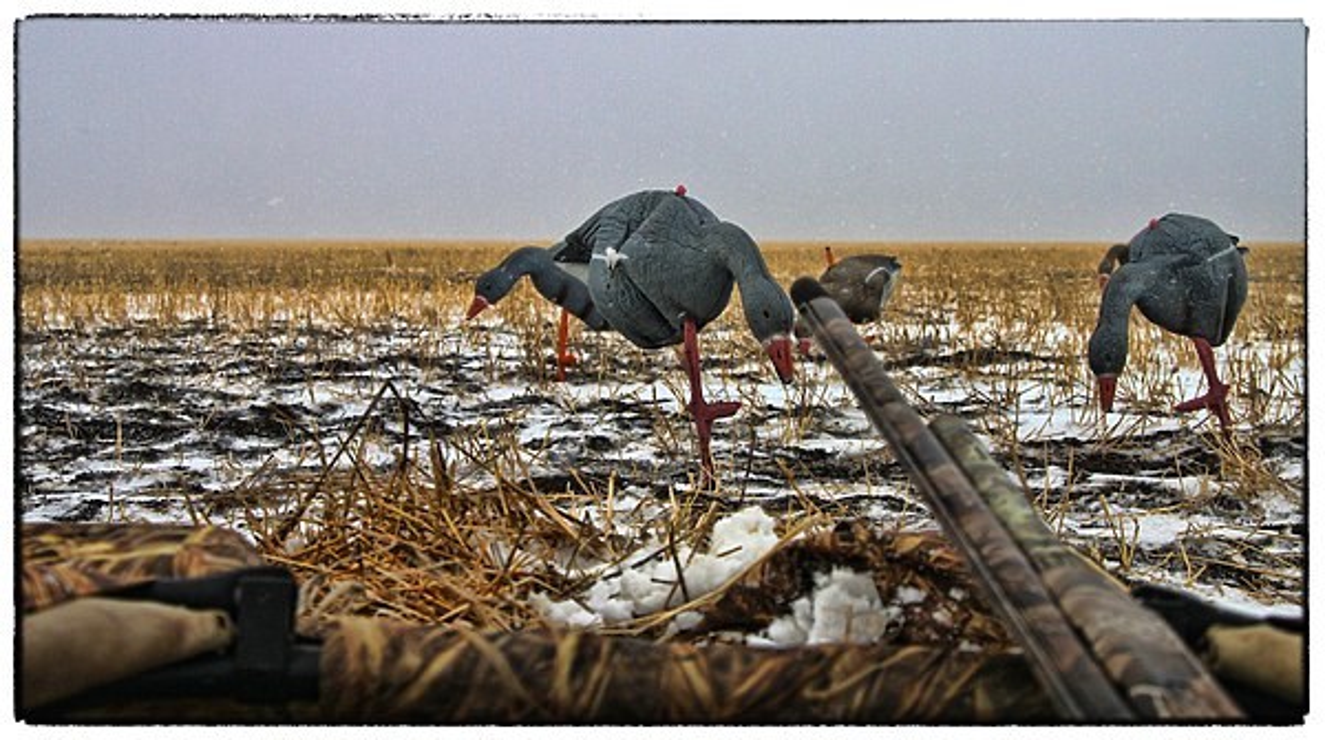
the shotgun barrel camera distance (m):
1.33
